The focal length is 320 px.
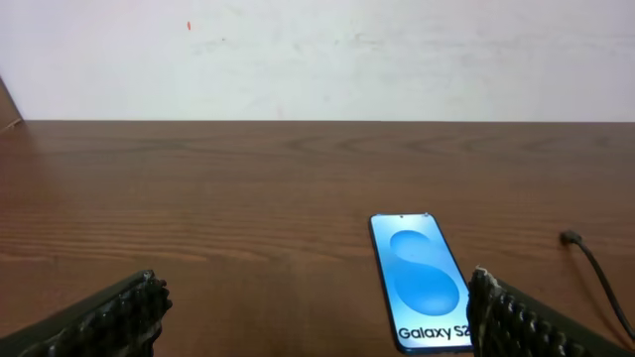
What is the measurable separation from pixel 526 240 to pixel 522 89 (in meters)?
0.359

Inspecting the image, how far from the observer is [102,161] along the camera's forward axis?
48.4cm

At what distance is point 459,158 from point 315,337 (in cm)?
36.2

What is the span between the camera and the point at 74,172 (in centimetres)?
46.0

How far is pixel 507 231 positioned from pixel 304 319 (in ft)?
0.804

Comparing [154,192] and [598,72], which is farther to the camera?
[598,72]

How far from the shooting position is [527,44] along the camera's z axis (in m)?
0.538

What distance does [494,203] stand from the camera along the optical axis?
1.306 ft

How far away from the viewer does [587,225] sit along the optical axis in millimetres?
363

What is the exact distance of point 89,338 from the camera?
0.224 feet

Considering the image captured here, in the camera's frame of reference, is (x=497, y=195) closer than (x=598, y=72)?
Yes

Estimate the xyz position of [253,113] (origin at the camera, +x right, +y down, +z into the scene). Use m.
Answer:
(-0.124, -0.122, 0.601)

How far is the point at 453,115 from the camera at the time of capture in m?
0.605

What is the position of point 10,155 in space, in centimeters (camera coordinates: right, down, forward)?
(-48.3, -3.7, 49.8)

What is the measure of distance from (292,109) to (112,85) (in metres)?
0.323

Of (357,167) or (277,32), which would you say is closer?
(357,167)

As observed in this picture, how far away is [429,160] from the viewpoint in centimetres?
48.8

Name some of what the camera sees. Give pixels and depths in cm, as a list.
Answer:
- white wall (317,56): 54.6 cm
